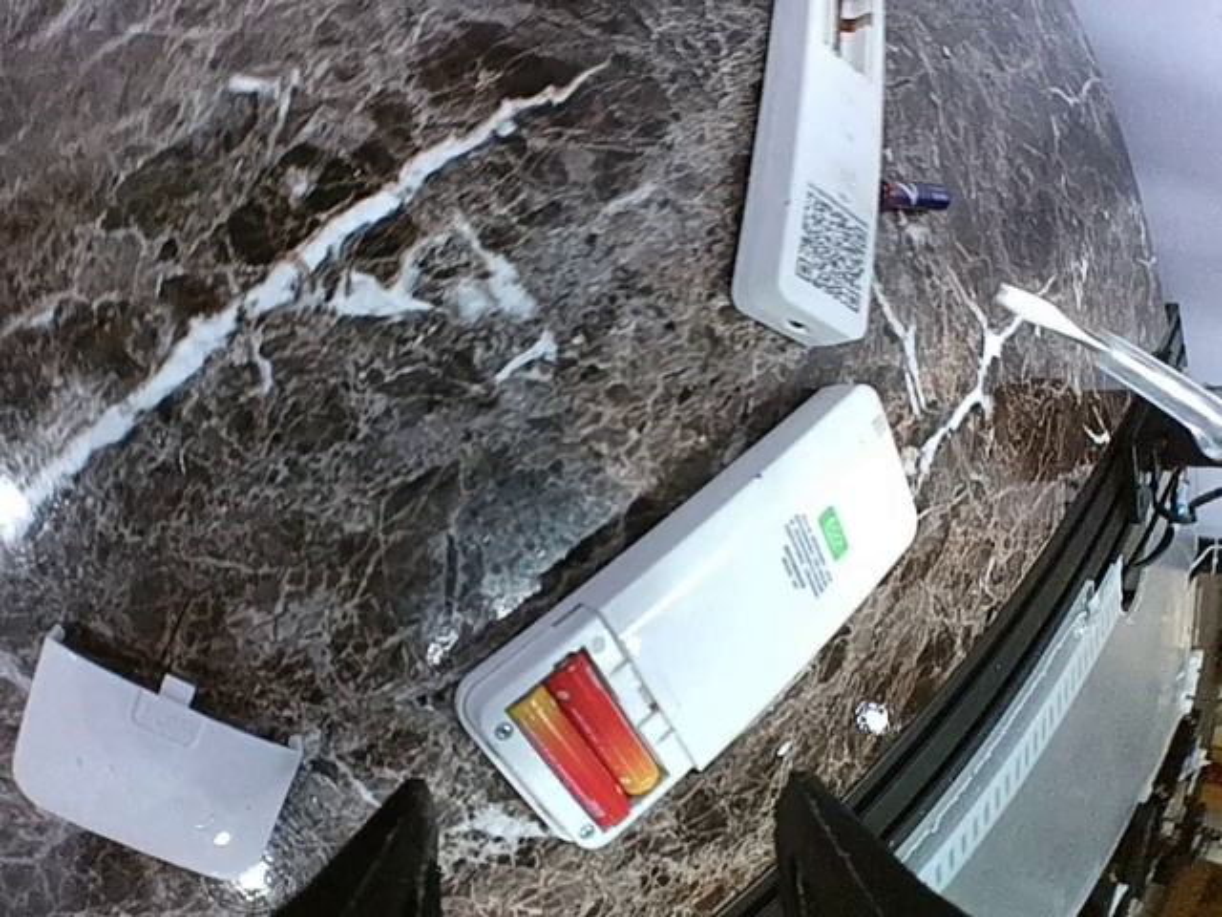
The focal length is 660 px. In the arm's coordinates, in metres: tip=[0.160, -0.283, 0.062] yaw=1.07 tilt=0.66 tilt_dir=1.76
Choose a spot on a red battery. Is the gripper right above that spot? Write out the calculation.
Red battery: pixel (587, 702)
Going straight down, the gripper lands at: (513, 726)
Offset right in the image ~ 0.017 m
Offset up in the image ~ 0.002 m
Image right, in the arm's axes = (cos(yaw), sin(yaw)) = (cos(1.07), sin(1.07)) = (0.480, 0.877)
Image up, in the arm's axes = (-sin(yaw), cos(yaw)) = (-0.877, 0.480)
Move = offset right * image right + offset up * image up = 0.017 * (0.480, 0.877) + 0.002 * (-0.877, 0.480) = (0.006, 0.016) m
New position = tip + move = (0.160, -0.283) + (0.006, 0.016) = (0.166, -0.267) m
Length of the move = sqrt(0.006**2 + 0.016**2) = 0.017 m
Lined up (within 0.02 m)? 0.017 < 0.02, so yes
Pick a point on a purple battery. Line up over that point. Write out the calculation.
Purple battery: pixel (898, 195)
Going straight down, the gripper lands at: (513, 726)
Offset right in the image ~ 0.141 m
Offset up in the image ~ 0.139 m
Image right, in the arm's axes = (cos(yaw), sin(yaw)) = (cos(1.07), sin(1.07)) = (0.480, 0.877)
Image up, in the arm's axes = (-sin(yaw), cos(yaw)) = (-0.877, 0.480)
Move = offset right * image right + offset up * image up = 0.141 * (0.480, 0.877) + 0.139 * (-0.877, 0.480) = (-0.054, 0.190) m
New position = tip + move = (0.160, -0.283) + (-0.054, 0.190) = (0.106, -0.093) m
Length of the move = sqrt((-0.054)**2 + 0.190**2) = 0.198 m
Lined up before moving (within 0.02 m)? 0.198 >= 0.02, so no
